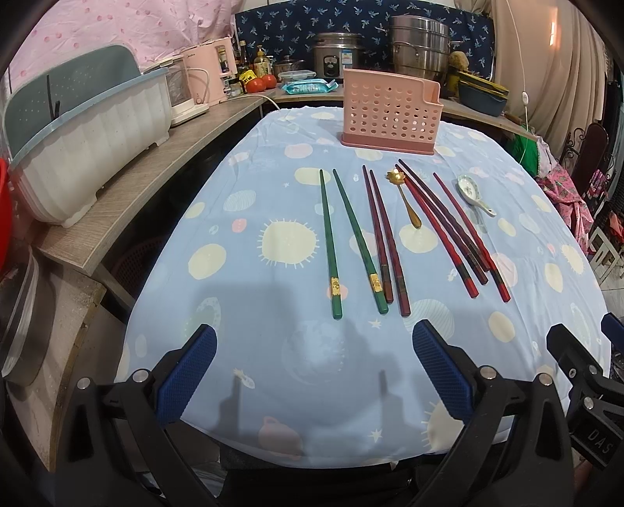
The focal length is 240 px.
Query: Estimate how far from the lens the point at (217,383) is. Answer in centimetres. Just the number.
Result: 16.0
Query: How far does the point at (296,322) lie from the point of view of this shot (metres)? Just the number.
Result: 0.195
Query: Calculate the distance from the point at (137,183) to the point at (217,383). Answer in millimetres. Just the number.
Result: 332
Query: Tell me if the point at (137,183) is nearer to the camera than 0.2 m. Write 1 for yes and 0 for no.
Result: 0
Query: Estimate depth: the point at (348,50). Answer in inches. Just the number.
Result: 29.6
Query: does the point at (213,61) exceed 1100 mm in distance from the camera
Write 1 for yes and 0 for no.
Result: 0
